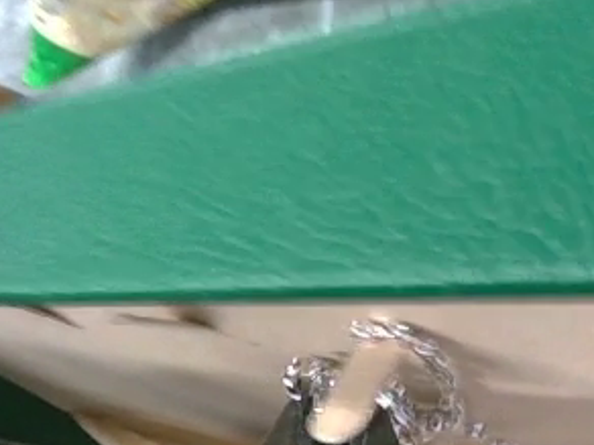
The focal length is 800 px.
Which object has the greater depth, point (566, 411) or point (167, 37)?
Point (167, 37) lies farther out.

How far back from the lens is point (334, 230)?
Roughly 6.6 cm.

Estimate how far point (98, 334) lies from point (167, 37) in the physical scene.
Close to 32.9 cm.

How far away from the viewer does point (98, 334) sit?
I'd estimate 16.7 cm.

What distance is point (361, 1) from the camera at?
Maybe 38.4 cm.

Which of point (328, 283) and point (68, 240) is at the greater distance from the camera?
Point (68, 240) is more distant.

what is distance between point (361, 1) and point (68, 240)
Close to 31.8 cm.

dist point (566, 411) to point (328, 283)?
Around 7.8 cm, point to point.

